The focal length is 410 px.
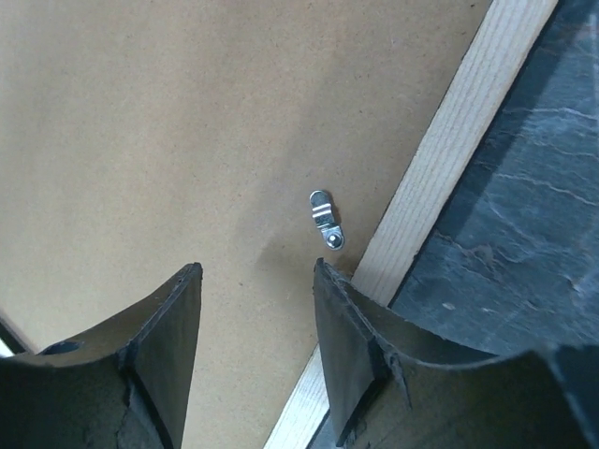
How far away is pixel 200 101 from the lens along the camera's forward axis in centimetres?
18.3

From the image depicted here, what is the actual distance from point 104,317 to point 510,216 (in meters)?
0.211

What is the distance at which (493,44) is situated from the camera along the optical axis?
12.2 cm

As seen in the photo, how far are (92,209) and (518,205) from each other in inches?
8.16

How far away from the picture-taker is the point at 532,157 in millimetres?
132

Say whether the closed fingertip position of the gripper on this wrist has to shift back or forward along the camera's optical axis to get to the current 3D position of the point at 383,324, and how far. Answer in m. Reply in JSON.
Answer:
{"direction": "back", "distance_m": 0.059}

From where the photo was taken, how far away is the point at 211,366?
19.6cm

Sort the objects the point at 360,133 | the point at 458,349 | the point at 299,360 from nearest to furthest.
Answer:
1. the point at 458,349
2. the point at 360,133
3. the point at 299,360

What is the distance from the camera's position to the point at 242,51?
170mm

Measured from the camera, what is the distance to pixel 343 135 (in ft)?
0.507

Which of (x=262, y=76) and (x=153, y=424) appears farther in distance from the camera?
(x=262, y=76)

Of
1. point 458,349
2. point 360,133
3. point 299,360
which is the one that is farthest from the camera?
point 299,360

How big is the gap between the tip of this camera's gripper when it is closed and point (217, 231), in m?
0.046

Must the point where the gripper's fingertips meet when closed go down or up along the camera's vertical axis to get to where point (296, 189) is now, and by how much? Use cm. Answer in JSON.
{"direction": "up", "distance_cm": 3.2}

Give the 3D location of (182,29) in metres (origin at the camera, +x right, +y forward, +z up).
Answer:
(-0.054, 0.182, 0.090)

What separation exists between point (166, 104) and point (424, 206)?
130mm

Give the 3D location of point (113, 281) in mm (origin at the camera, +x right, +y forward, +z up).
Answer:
(-106, 221, -32)

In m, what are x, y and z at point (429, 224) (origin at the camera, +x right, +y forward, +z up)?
(0.042, 0.136, 0.000)

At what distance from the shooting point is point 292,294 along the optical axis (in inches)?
6.71

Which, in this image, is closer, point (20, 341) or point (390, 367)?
point (390, 367)

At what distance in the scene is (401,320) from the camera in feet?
0.308

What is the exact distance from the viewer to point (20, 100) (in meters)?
0.241

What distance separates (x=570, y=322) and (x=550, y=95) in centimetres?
7.0

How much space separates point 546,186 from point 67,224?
0.239 metres

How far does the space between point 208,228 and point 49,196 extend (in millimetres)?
125

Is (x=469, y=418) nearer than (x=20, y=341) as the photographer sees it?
Yes

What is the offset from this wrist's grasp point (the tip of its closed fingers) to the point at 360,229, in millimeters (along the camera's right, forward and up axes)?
(38, 5, 15)
